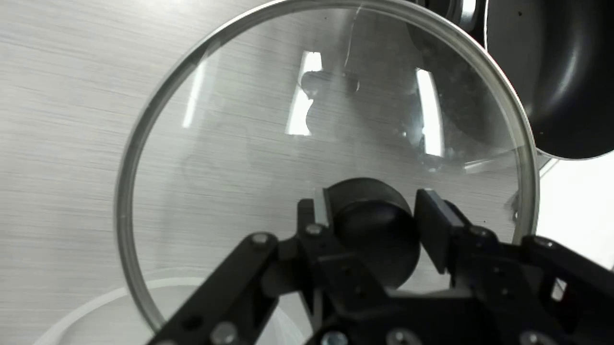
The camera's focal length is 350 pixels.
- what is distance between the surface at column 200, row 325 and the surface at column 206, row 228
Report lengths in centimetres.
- 26.1 centimetres
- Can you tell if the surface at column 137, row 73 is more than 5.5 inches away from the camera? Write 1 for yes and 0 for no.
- 1
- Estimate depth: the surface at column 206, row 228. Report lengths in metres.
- 0.334 metres
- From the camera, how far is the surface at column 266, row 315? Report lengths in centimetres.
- 11.6 centimetres
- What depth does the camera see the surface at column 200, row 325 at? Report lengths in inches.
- 3.3 inches
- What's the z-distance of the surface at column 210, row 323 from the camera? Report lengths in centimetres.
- 8.3 centimetres
